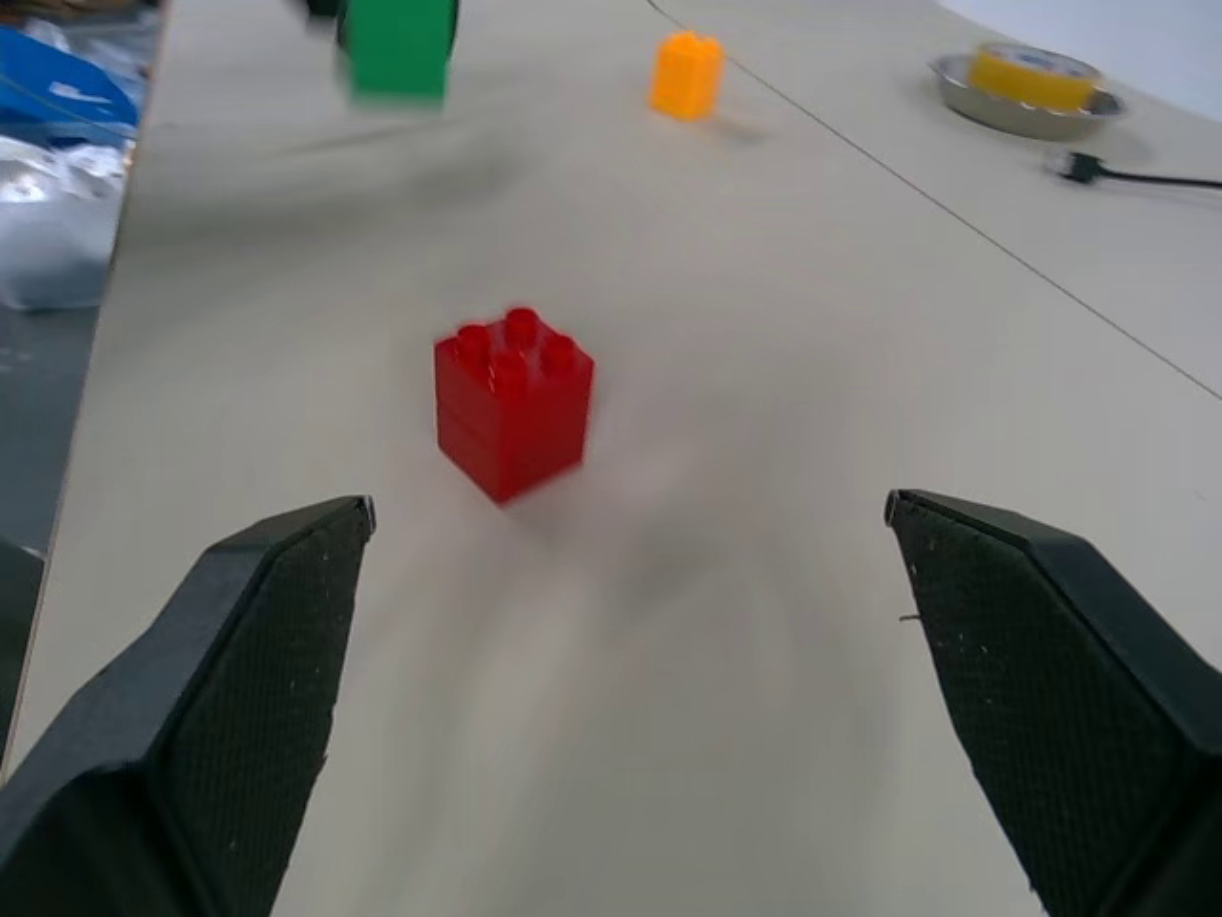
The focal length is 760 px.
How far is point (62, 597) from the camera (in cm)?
17.3
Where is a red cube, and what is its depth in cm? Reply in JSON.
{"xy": [516, 381], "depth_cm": 18.7}
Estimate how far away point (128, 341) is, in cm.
24.4
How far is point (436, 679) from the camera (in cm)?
16.7
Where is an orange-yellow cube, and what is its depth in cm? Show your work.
Pixel: (684, 81)
Opposite edges: (657, 70), (719, 82)
Size in the image = sqrt((719 - 657)^2 + (82 - 70)^2) = 63 px
Physical size: about 3.9 cm
Depth = focal length * physical size / size in the image = 760 * 3.9 / 63 = 47.0 cm
